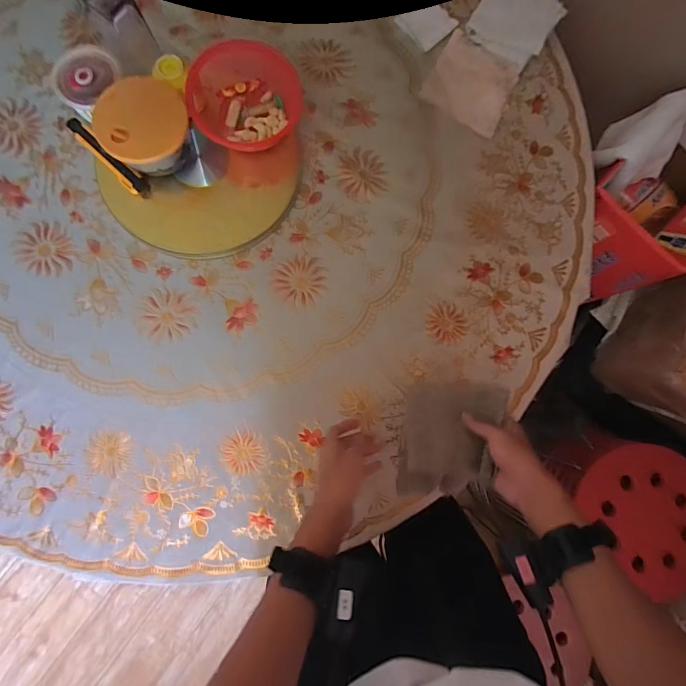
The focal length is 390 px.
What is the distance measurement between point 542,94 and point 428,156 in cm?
25.5

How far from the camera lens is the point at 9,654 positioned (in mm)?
1156

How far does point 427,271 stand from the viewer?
66.0 centimetres

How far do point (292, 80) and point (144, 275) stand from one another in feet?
1.295

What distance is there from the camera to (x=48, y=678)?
1159mm

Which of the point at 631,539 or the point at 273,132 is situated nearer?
the point at 273,132

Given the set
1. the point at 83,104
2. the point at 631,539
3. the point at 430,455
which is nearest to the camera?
the point at 430,455

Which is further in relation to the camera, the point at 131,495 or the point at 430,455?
the point at 131,495

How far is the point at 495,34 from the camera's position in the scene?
696 millimetres

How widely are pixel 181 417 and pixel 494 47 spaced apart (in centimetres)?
84.3

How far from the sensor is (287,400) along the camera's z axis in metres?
0.621

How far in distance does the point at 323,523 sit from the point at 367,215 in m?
0.486

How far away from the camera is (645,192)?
841 mm

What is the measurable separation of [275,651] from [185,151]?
65.8 cm

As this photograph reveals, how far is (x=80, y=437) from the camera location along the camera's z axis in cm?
59.1

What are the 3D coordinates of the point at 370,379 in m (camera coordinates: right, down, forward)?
(0.044, 0.060, 0.633)

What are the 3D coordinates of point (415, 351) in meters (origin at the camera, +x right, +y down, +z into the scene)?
(0.120, 0.014, 0.642)

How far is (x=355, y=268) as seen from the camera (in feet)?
2.143

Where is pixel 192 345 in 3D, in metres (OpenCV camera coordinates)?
(-0.240, 0.004, 0.617)

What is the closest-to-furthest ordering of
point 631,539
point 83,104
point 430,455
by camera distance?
point 430,455 < point 83,104 < point 631,539

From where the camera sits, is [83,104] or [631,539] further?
[631,539]

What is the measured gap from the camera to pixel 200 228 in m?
0.635

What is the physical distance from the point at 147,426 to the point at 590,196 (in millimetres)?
845
